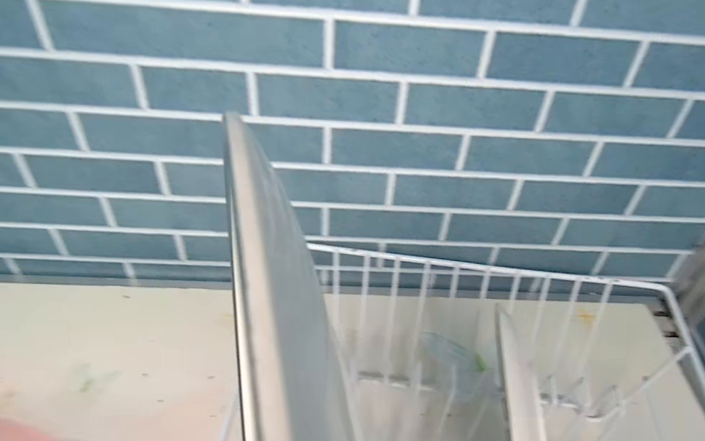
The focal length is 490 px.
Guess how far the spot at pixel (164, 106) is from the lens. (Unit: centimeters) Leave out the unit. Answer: 44.8
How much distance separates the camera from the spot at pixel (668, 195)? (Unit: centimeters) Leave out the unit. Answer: 51.4
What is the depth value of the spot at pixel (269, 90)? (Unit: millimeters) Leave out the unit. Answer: 441
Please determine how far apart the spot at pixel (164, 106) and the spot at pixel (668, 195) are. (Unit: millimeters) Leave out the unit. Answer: 495
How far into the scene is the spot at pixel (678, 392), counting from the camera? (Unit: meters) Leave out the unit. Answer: 0.467
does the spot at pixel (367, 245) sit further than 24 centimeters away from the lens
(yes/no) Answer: yes
